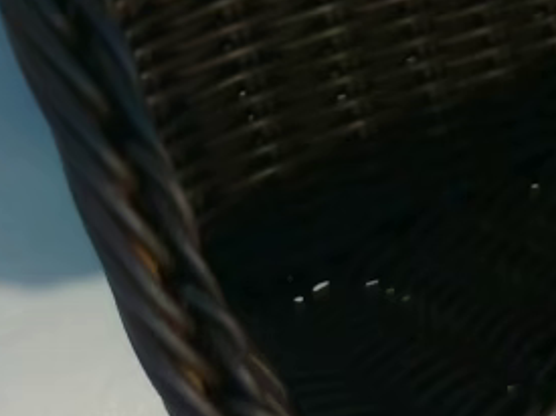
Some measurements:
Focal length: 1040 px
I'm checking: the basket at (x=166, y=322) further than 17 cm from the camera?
no

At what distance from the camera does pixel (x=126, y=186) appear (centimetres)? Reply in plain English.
About 13.1 cm.

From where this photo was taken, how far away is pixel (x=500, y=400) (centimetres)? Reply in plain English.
The camera is 14.8 cm from pixel (x=500, y=400).

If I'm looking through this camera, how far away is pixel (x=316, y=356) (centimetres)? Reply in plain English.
17.0 cm or so.

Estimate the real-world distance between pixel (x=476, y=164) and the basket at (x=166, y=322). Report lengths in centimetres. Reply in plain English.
About 8.2 cm.

